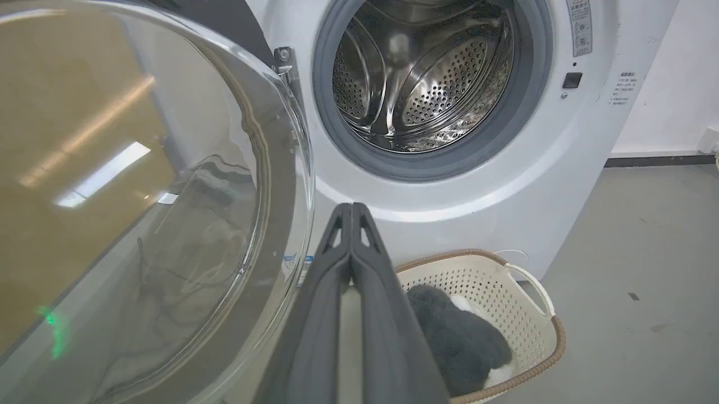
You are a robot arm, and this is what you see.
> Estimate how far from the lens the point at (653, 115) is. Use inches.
36.6 in
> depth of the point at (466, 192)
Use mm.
518 mm
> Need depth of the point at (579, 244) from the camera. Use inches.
30.2 in
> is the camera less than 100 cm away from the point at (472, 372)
yes
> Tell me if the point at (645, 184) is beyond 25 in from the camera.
yes
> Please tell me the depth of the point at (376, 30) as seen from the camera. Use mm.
697 mm
